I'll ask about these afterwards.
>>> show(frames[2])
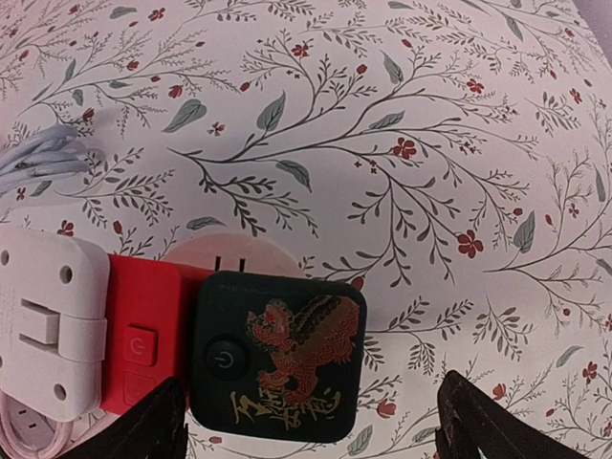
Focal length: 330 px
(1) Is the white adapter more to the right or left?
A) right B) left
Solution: B
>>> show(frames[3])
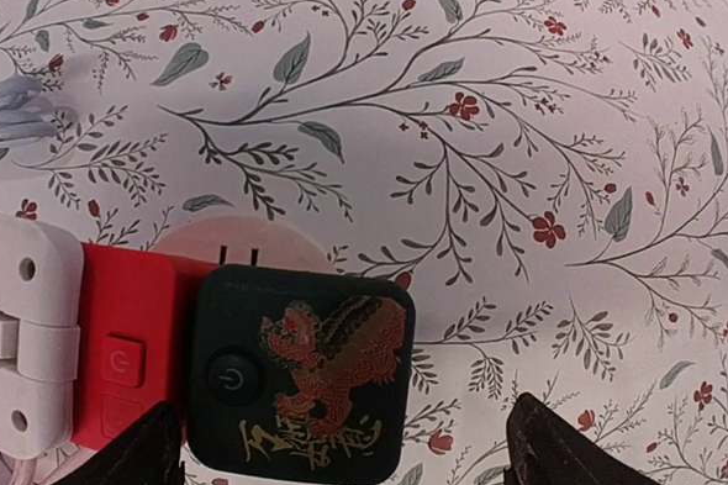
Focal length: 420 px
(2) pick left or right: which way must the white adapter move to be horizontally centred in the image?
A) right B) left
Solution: A
